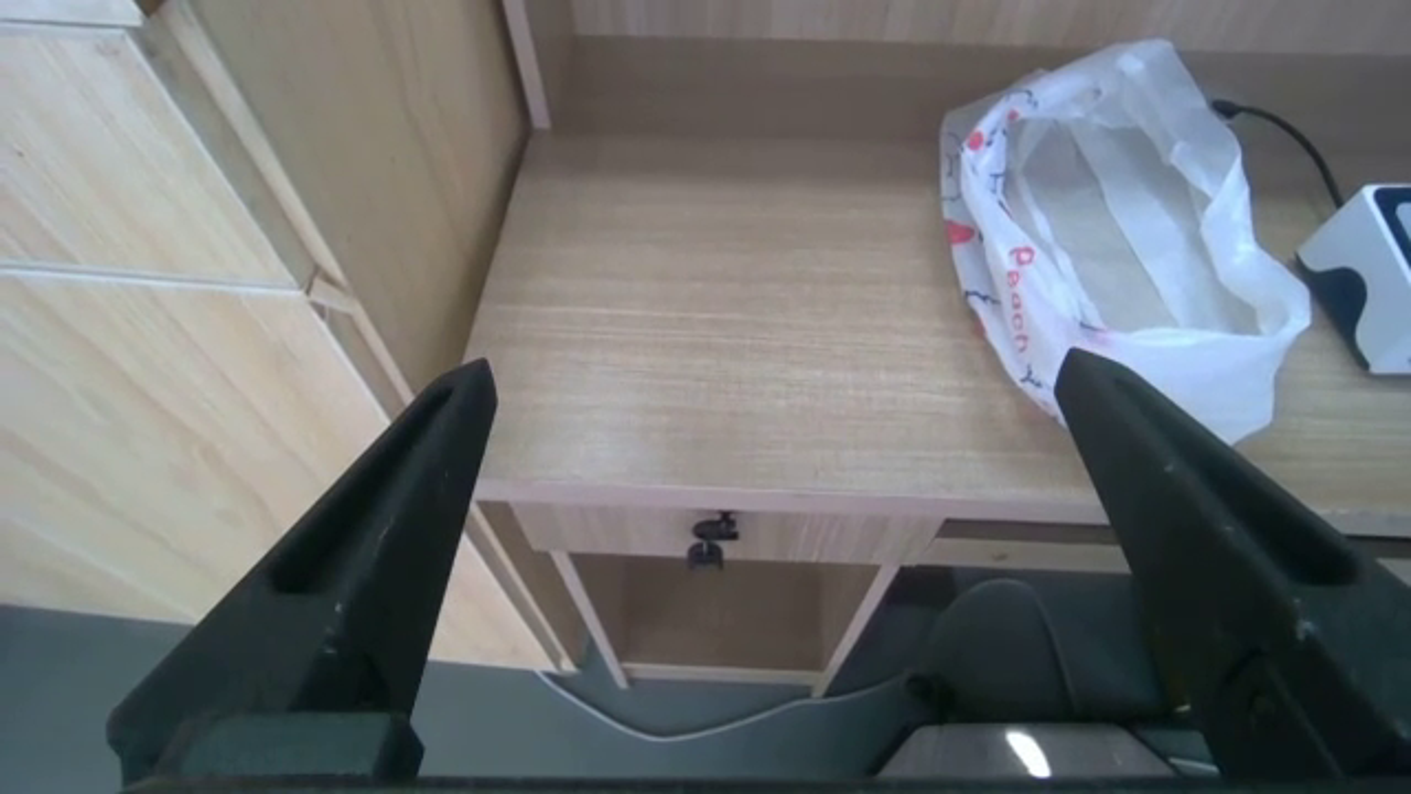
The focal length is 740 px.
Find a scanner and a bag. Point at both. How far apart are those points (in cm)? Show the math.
Scanner: at (1374, 263), depth ≈ 46.2 cm
Bag: at (1103, 221), depth ≈ 54.3 cm
Gap across the image ≈ 13.6 cm
Depth gap = 54.3 − 46.2 = 8.1 cm
Straight-line distance = √(gap across the image² + depth gap²) = √(13.6² + 8.1²) = 15.8 cm
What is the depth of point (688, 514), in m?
0.472
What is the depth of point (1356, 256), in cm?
47.3
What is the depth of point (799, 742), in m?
0.994
